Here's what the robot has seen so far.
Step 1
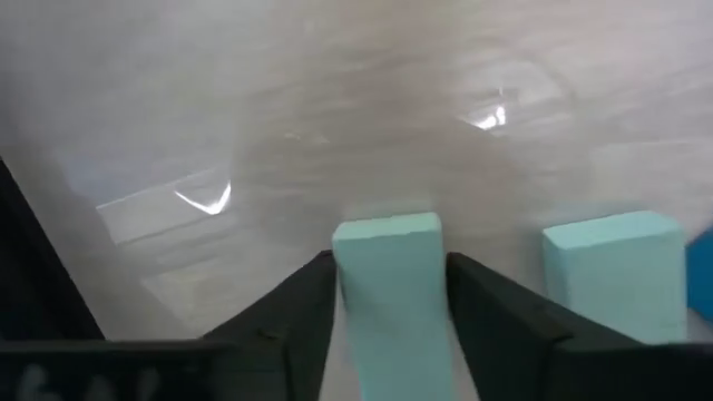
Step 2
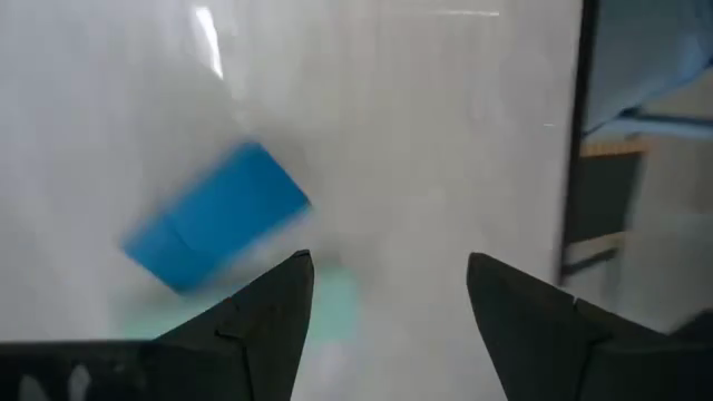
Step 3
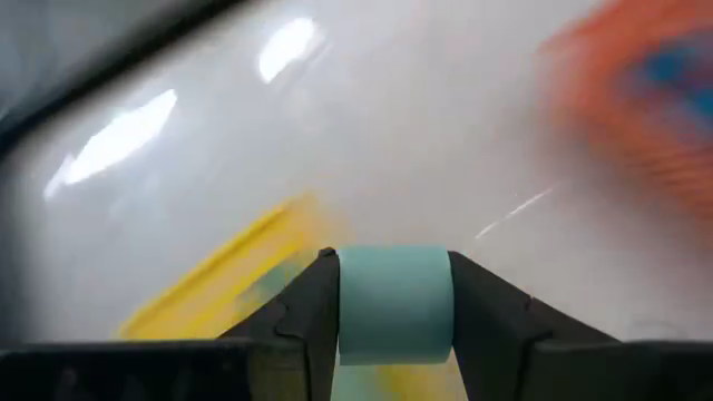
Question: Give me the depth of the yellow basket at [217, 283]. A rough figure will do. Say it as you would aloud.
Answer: twenty-three centimetres

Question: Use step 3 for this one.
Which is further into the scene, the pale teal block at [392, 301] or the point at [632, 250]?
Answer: the point at [632, 250]

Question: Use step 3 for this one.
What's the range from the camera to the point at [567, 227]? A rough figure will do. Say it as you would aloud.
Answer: twenty-three centimetres

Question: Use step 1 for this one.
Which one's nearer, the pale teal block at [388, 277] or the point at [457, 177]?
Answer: the pale teal block at [388, 277]

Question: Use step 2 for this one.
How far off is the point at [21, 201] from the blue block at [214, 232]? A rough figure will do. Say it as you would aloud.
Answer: six centimetres

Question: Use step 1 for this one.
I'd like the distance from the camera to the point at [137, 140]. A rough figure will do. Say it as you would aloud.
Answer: eleven centimetres

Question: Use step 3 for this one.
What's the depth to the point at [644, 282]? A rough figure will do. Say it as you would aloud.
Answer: twenty-one centimetres

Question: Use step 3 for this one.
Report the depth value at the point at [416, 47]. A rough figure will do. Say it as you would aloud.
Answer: thirty centimetres

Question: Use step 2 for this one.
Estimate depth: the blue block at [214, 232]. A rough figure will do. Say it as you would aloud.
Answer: thirteen centimetres

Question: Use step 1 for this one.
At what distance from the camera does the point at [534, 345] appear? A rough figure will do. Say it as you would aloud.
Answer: six centimetres

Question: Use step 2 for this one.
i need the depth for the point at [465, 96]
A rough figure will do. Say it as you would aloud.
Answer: nineteen centimetres

